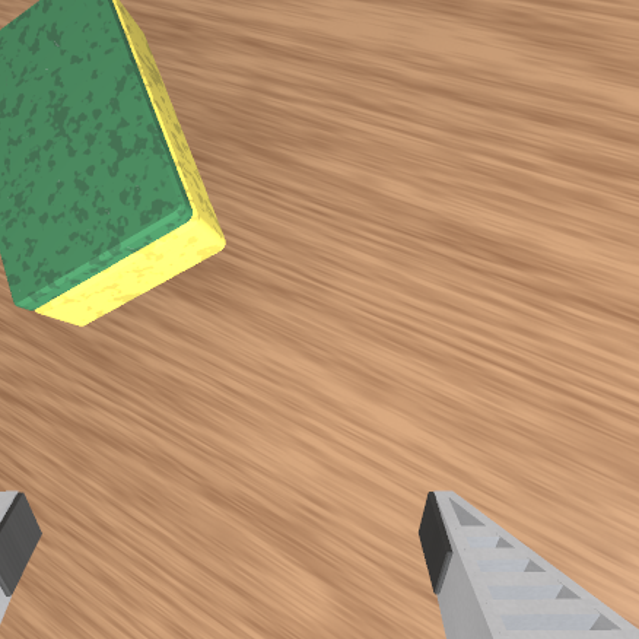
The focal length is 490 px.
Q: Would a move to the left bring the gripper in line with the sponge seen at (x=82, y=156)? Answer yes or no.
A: yes
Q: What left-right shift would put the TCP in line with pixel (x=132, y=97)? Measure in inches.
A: left by 1.1 in
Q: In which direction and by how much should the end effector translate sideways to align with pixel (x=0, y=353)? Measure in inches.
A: left by 3.3 in
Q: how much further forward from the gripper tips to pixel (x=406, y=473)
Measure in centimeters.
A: 1.4 cm
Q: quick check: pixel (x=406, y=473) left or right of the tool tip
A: right
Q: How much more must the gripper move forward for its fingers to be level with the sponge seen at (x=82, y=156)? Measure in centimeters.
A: 7.0 cm
